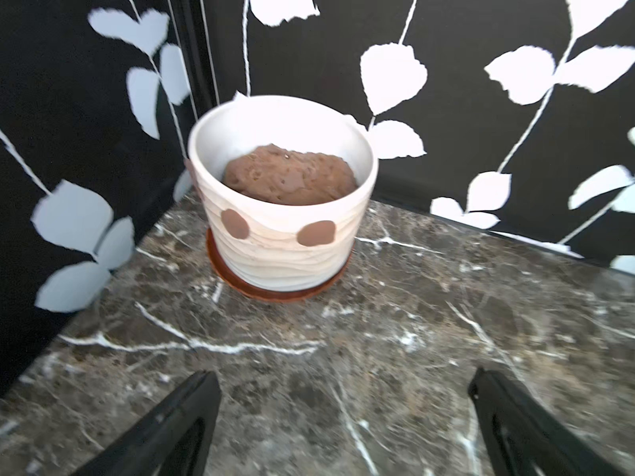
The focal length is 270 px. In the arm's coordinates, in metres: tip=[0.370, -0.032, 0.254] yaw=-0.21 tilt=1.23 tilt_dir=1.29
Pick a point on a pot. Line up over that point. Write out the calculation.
Pot: pixel (279, 255)
Spot straight below the gripper: (299, 456)
Offset right in the image ≈ -0.044 m
Offset up in the image ≈ 0.145 m
Image right, in the arm's axes = (cos(yaw), sin(yaw)) = (cos(-0.21), sin(-0.21)) = (0.978, -0.208)
Image up, in the arm's axes = (-sin(yaw), cos(yaw)) = (0.208, 0.978)
Move = offset right * image right + offset up * image up = -0.044 * (0.978, -0.208) + 0.145 * (0.208, 0.978) = (-0.013, 0.151) m
New position = tip + move = (0.370, -0.032) + (-0.013, 0.151) = (0.357, 0.119) m
Distance to move = sqrt((-0.013)^2 + 0.151^2) = 0.152 m
Already lined up (within 0.02 m)? 0.152 >= 0.02, so no
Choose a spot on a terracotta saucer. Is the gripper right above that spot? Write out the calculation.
Terracotta saucer: pixel (274, 295)
Spot straight below the gripper: (299, 456)
Offset right in the image ≈ -0.050 m
Offset up in the image ≈ 0.148 m
Image right, in the arm's axes = (cos(yaw), sin(yaw)) = (cos(-0.21), sin(-0.21)) = (0.978, -0.208)
Image up, in the arm's axes = (-sin(yaw), cos(yaw)) = (0.208, 0.978)
Move = offset right * image right + offset up * image up = -0.050 * (0.978, -0.208) + 0.148 * (0.208, 0.978) = (-0.018, 0.155) m
New position = tip + move = (0.370, -0.032) + (-0.018, 0.155) = (0.352, 0.123) m
Distance to move = sqrt((-0.018)^2 + 0.155^2) = 0.156 m
Lined up (within 0.02 m)? 0.156 >= 0.02, so no
